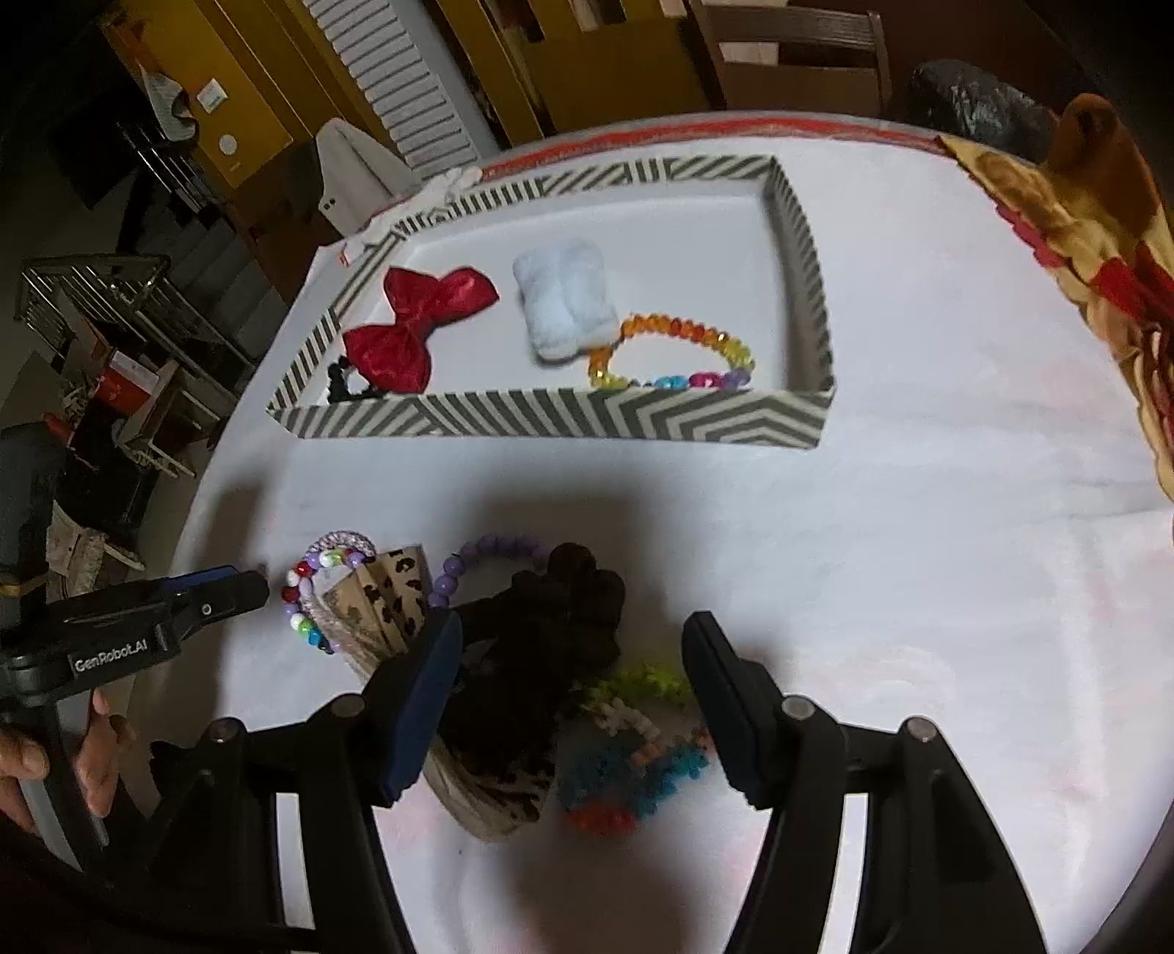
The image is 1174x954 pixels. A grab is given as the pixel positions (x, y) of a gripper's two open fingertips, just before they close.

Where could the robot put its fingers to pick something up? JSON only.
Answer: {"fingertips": [[518, 332], [635, 290]]}

